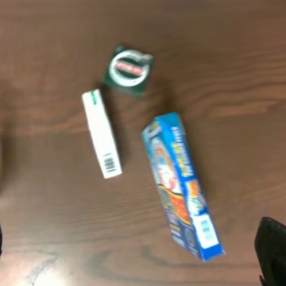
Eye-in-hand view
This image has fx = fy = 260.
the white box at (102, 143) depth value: 0.346 metres
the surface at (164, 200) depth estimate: 0.379 metres
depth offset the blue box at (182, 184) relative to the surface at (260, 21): -0.154 metres
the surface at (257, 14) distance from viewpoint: 0.452 metres
